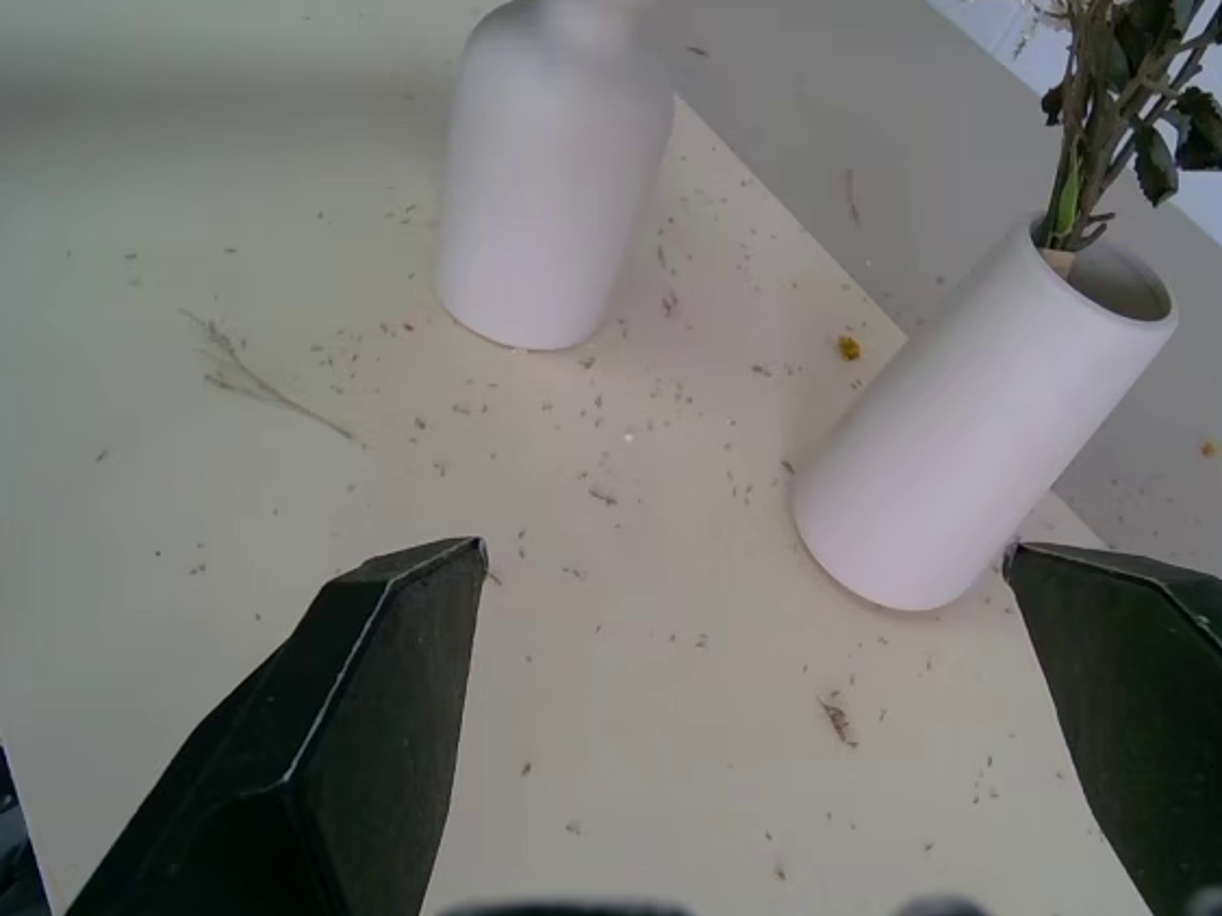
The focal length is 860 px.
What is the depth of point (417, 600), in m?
0.081
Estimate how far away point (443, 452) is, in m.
0.305
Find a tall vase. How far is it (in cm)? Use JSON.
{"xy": [565, 96], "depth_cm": 27.4}
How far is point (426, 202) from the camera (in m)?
0.388
